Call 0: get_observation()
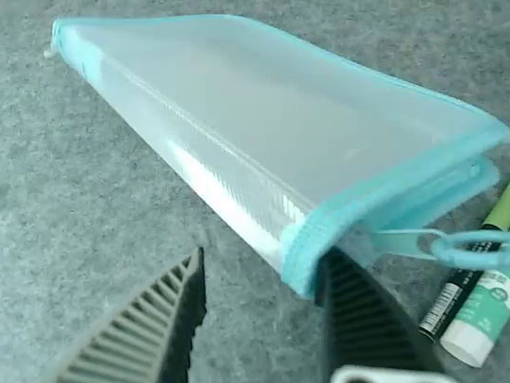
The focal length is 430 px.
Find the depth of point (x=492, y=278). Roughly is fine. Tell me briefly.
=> Close to 19 centimetres.
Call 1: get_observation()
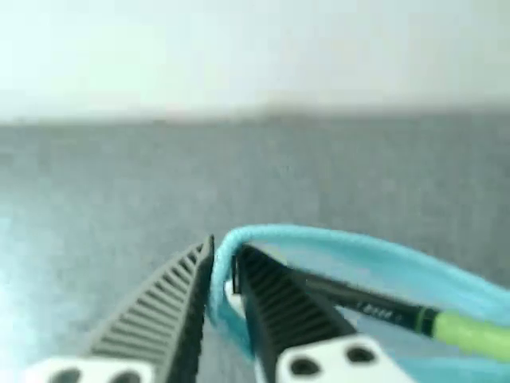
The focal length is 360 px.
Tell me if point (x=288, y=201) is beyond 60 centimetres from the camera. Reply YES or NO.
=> NO
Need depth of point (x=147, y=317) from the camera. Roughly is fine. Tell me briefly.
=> About 9 centimetres.
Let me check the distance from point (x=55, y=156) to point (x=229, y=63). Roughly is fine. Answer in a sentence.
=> It comes to 23 centimetres.
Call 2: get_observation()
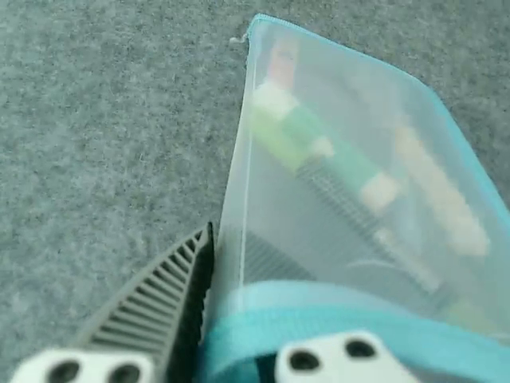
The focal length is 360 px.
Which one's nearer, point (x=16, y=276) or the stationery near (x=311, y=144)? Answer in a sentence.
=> Point (x=16, y=276) is closest.
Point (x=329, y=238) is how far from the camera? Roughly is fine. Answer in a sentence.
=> I'd say 17 centimetres.
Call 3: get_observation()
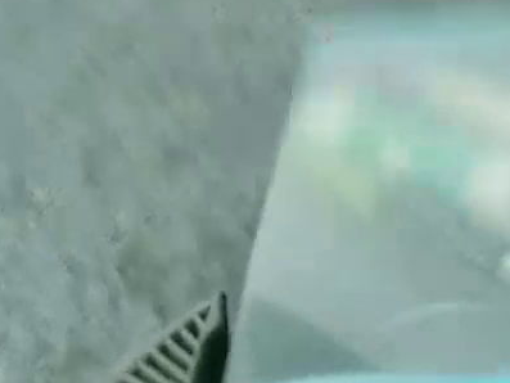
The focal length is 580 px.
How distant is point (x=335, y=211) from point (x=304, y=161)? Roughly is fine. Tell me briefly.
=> About 2 centimetres, straight-line.
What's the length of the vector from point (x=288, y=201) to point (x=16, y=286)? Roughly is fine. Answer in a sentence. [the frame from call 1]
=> They're about 27 centimetres apart.
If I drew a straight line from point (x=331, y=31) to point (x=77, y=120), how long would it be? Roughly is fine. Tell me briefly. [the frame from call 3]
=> Close to 9 centimetres.
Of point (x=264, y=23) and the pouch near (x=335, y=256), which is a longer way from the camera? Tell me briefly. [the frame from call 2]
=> point (x=264, y=23)
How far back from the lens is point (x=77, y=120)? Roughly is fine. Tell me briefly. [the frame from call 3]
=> Maybe 19 centimetres.
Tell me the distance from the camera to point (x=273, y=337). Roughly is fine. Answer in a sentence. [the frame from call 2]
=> That's 8 centimetres.
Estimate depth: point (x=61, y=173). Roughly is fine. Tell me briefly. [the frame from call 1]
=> About 39 centimetres.
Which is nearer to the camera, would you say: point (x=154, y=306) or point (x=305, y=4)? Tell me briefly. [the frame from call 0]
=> Should be point (x=154, y=306).
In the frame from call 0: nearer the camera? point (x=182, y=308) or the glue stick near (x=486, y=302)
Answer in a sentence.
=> Point (x=182, y=308) is in front.
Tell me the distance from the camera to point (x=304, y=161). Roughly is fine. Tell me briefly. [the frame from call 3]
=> 18 centimetres, roughly.
